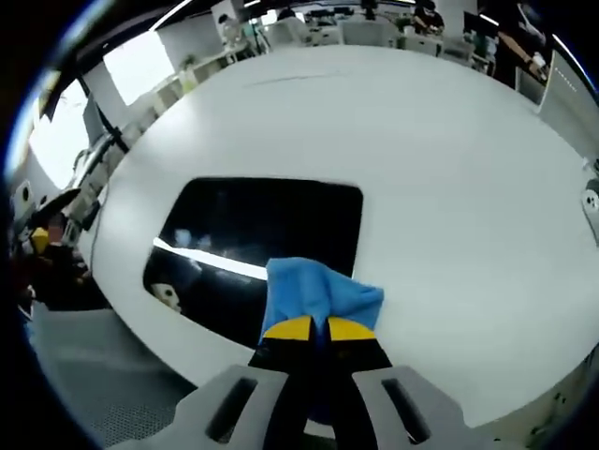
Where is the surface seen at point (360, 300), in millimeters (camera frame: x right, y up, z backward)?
(31, -42, -108)

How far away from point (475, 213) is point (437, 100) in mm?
275

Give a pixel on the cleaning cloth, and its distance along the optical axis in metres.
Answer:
(321, 292), 0.114 metres

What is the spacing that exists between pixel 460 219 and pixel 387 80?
14.61 inches

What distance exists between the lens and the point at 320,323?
0.331 feet

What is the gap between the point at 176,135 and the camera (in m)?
0.352

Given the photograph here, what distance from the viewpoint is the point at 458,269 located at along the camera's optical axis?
12.8 centimetres

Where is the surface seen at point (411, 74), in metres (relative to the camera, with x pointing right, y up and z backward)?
(0.270, 0.407, -0.345)

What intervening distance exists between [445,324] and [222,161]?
0.307 meters

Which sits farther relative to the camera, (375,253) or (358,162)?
(358,162)

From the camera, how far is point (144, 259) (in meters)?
0.187

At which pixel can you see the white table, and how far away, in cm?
(449, 187), 16.6 cm

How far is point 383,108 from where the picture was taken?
25.4 centimetres

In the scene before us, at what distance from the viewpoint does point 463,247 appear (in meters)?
0.135

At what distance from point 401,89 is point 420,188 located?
0.923 ft

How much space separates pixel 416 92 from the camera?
0.283 m

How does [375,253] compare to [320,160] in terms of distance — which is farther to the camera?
[320,160]

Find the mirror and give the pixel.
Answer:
[260, 258]

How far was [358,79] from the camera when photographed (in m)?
0.333

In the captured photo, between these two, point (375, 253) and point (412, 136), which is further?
point (412, 136)
